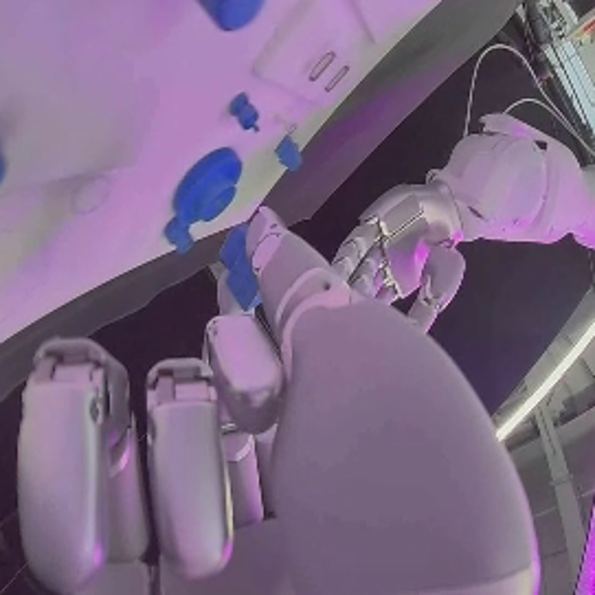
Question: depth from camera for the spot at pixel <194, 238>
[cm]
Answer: Maybe 30.9 centimeters.

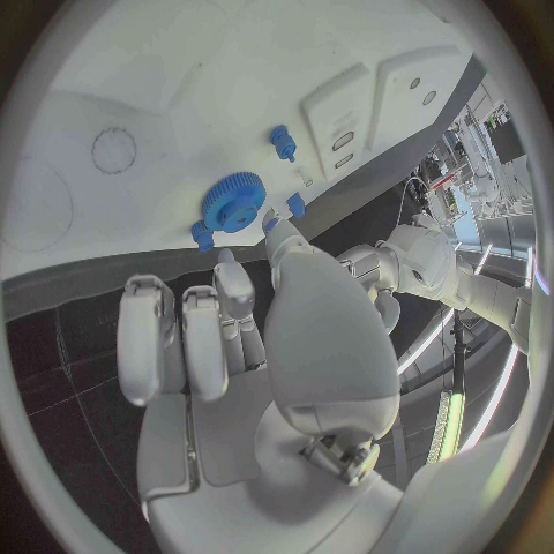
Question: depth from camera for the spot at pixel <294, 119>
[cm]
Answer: Maybe 8.7 centimeters.

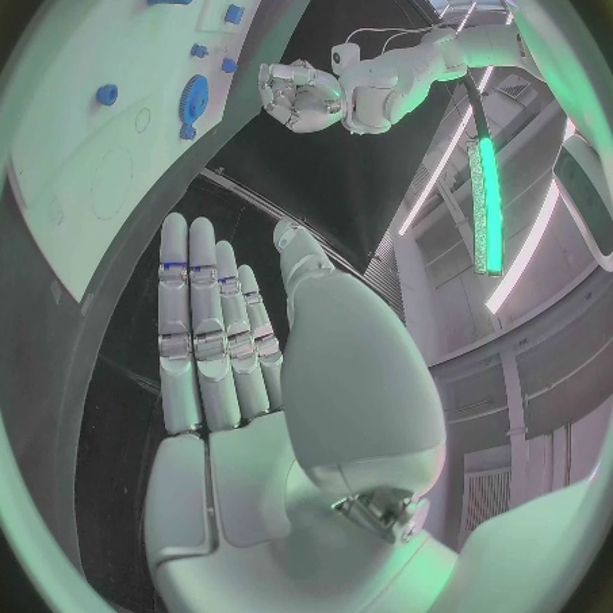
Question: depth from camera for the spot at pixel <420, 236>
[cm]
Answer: Maybe 284.1 centimeters.

